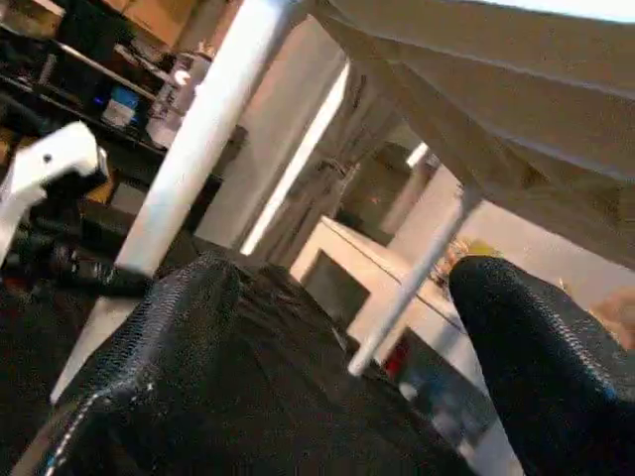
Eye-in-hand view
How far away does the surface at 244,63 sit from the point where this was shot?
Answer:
About 28.4 centimeters
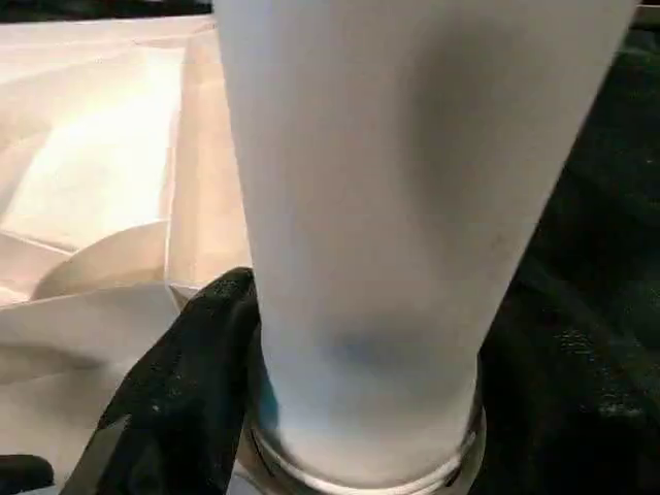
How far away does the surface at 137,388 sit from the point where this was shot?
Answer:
About 6.5 centimeters
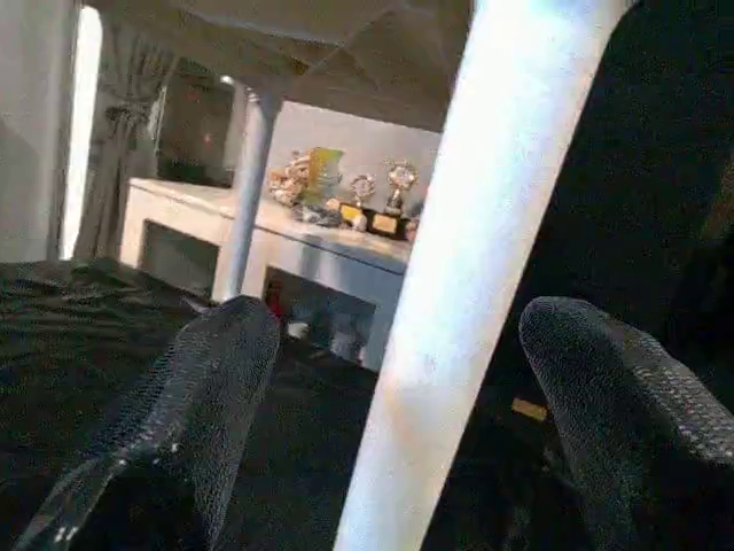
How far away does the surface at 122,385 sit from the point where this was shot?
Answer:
About 48.7 centimeters
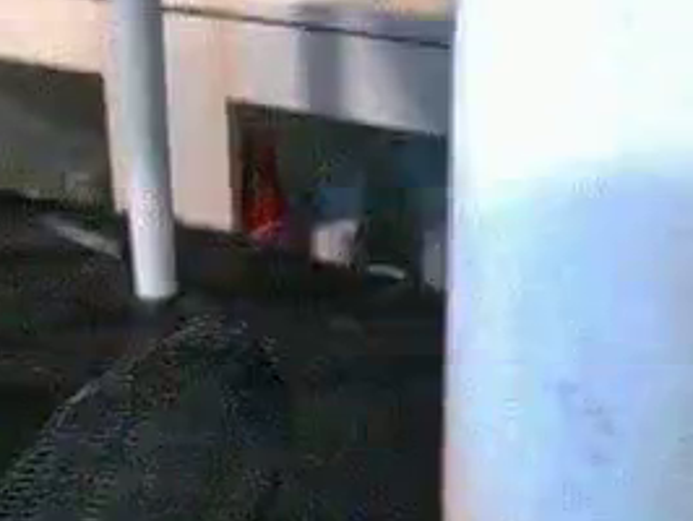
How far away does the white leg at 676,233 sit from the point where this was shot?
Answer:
About 7.7 centimeters
